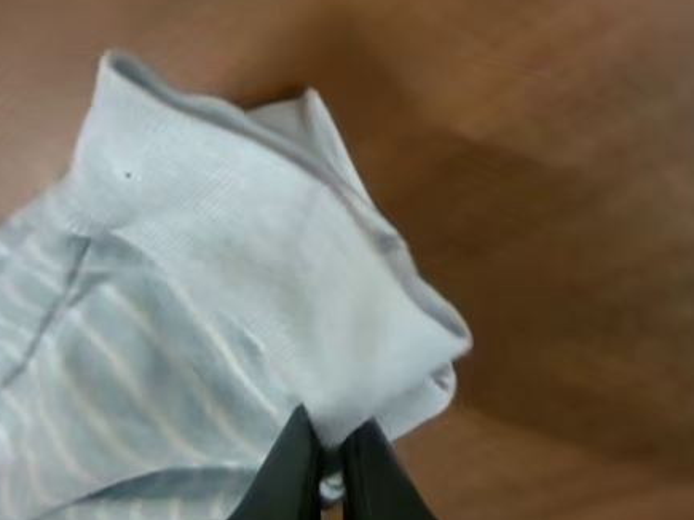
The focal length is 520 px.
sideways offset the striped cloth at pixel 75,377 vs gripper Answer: left: 66 mm
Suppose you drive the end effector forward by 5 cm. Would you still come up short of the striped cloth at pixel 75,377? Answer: no
